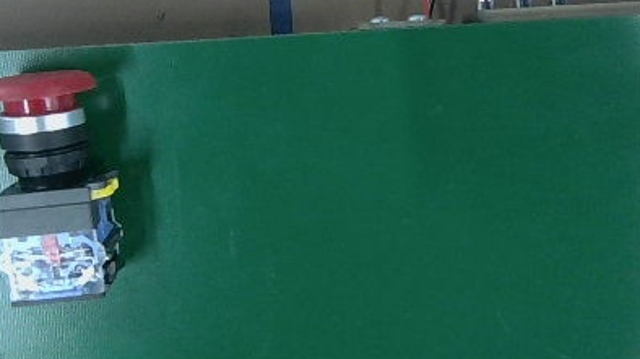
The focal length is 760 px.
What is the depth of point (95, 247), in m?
0.27
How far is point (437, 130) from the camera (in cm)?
28.9
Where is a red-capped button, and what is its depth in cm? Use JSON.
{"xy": [33, 91], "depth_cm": 26.6}
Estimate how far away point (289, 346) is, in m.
0.29
